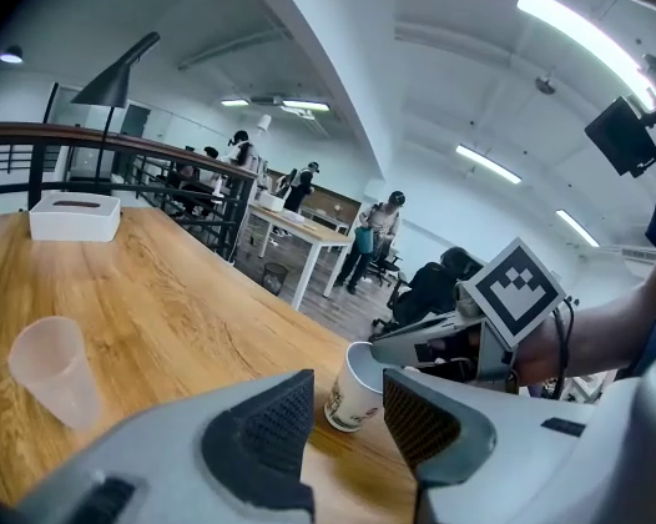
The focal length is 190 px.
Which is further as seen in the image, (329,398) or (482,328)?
(329,398)

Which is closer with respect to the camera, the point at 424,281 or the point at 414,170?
the point at 424,281

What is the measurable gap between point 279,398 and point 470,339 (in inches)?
5.98

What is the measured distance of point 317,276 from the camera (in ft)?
9.090

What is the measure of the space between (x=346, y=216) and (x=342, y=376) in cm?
474.7

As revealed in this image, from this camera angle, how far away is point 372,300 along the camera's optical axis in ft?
8.899

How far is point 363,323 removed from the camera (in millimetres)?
1953

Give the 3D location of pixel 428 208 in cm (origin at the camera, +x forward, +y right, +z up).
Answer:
(372.5, 216.4, 120.1)

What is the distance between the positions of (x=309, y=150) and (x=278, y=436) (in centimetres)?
562.0

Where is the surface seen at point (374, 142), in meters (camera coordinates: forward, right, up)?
(2.714, 0.702, 1.924)

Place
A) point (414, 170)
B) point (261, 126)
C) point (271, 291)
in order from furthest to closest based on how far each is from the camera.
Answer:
point (414, 170) → point (271, 291) → point (261, 126)

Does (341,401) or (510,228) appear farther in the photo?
(510,228)

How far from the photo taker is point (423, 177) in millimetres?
3693

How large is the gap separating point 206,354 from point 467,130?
411.4 centimetres

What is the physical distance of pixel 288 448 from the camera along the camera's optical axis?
0.064m

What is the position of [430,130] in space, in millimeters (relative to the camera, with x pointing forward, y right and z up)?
(2947, 1897, 2601)

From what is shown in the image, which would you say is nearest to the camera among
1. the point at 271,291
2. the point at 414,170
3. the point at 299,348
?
the point at 299,348

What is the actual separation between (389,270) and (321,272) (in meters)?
1.527

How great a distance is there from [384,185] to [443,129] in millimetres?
1711

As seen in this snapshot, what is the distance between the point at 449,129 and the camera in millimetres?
2632

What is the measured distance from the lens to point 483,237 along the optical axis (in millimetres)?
3252

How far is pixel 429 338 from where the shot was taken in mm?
147

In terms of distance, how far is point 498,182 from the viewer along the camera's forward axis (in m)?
2.973
